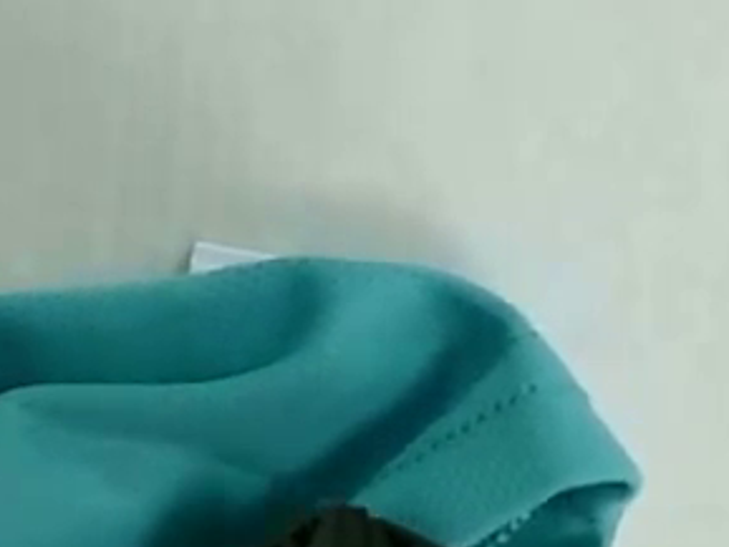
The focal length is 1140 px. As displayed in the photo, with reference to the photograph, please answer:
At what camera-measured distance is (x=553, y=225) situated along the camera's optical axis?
14.8 centimetres

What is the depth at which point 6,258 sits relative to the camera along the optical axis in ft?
0.498

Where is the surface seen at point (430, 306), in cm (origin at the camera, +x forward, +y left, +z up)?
(13.4, -0.8, -0.4)

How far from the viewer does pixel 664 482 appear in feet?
0.501

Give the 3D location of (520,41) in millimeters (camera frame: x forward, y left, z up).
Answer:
(145, -20, 29)

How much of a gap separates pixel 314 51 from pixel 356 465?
0.052m

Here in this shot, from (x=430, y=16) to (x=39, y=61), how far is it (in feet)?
0.161

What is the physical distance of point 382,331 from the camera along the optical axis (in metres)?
0.134

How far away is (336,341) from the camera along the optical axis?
132mm

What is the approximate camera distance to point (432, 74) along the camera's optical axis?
14.6 centimetres

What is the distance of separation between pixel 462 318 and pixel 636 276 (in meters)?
0.029

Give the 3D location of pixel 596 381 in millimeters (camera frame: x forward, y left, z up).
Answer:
(151, -31, -14)

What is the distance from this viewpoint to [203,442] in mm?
137

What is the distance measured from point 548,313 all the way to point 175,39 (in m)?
0.059

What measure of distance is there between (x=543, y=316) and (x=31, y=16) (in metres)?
0.075

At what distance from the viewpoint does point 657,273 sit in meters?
0.149

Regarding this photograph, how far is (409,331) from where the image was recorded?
0.135m
